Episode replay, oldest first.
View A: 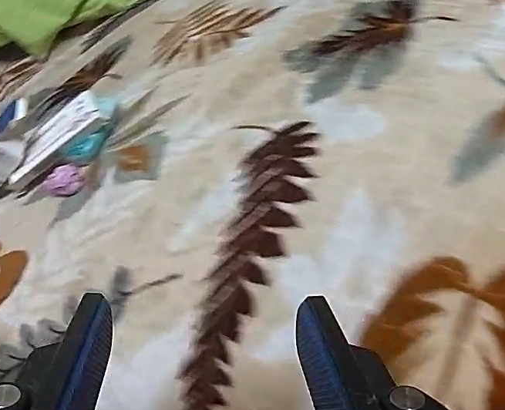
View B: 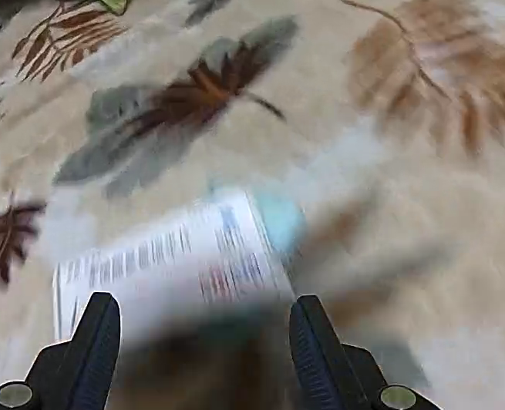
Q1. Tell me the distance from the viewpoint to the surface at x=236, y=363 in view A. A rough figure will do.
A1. Approx. 0.24m.

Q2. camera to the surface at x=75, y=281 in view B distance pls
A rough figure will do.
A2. Approx. 0.22m.

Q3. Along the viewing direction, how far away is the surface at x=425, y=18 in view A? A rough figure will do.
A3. Approx. 0.37m.

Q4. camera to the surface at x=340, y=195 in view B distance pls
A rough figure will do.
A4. Approx. 0.23m.

